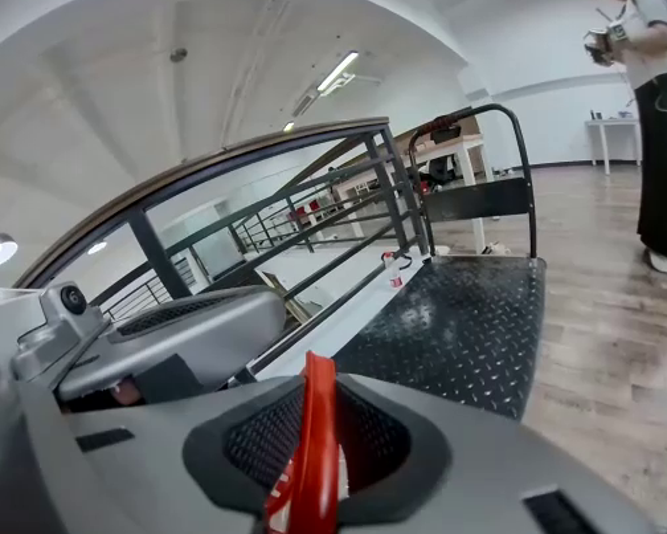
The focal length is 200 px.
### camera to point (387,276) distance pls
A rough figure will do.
125 cm

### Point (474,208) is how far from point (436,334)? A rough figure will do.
57 cm

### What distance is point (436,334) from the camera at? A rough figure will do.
60 cm

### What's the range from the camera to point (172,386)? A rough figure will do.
6 cm

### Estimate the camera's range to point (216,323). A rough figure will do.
8 cm

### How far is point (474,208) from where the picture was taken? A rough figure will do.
76 cm

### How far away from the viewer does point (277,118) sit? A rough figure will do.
486 cm

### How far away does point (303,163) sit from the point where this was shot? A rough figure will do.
676 cm

